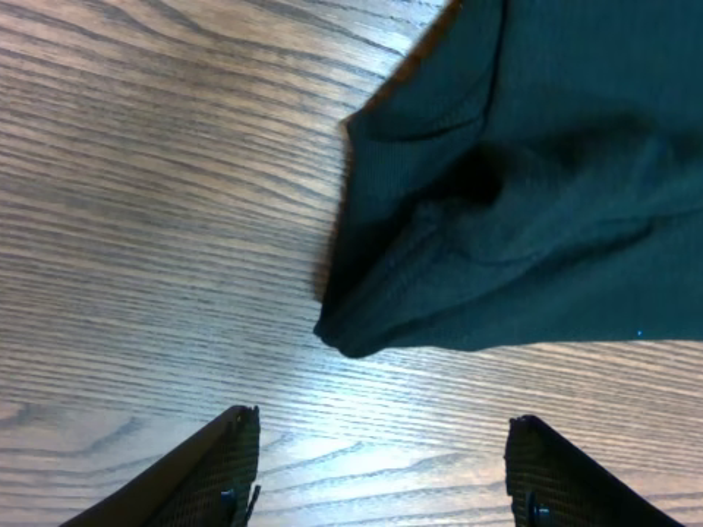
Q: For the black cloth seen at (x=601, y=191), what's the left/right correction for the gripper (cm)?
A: 7.5 centimeters to the right.
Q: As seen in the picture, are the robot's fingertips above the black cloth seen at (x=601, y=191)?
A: No.
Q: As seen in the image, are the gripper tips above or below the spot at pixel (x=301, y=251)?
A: Below.
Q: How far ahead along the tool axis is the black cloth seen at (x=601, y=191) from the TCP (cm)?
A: ~8.9 centimeters.
